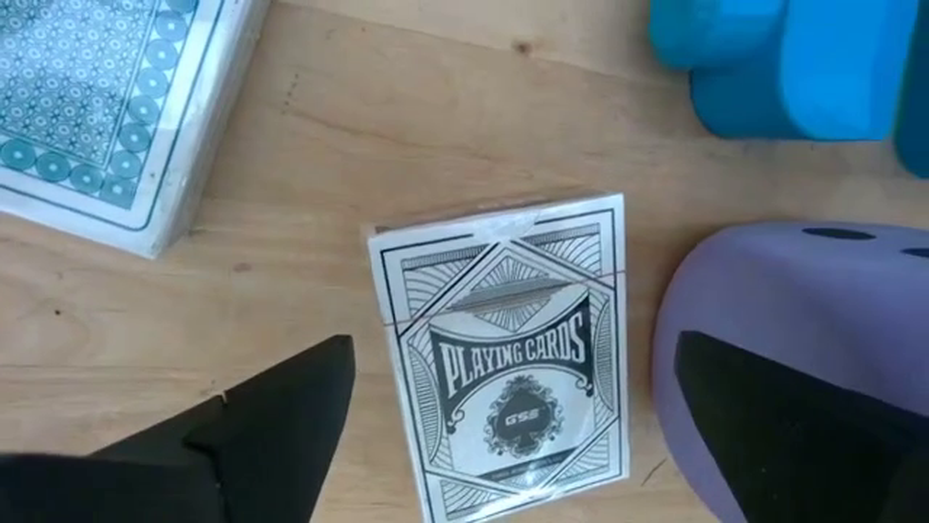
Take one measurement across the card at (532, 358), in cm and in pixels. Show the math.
Real size ≈ 6.5 cm
Endpoints: (396, 382), (624, 343)
Size in pixels = √((624 − 396)² + (382 − 343)²) = 231 px
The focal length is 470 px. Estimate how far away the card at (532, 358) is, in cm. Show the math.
Distance = focal length × real size ÷ size in pixels = 470 × 6.5 ÷ 231 = 13.2 cm
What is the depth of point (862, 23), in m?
0.112
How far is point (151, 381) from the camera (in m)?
0.123
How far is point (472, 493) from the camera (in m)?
0.136
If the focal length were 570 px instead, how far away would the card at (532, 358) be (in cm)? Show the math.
Distance = focal length × real size ÷ size in pixels = 570 × 6.5 ÷ 231 = 16.0 cm
